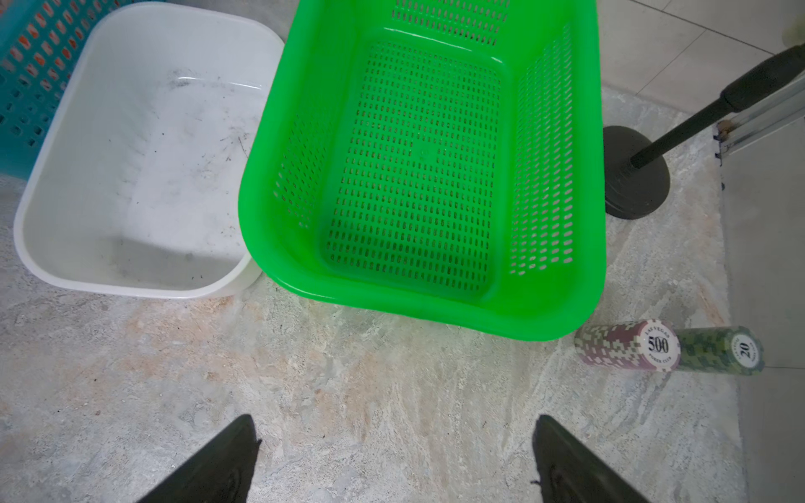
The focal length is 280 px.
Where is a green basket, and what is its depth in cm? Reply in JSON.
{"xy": [420, 203], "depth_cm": 30.5}
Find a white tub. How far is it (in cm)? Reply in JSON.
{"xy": [127, 219], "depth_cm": 26.8}
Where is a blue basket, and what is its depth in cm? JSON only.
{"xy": [54, 19], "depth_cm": 24.9}
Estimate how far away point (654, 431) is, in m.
0.28
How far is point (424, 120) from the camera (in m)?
0.33
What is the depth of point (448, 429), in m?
0.26
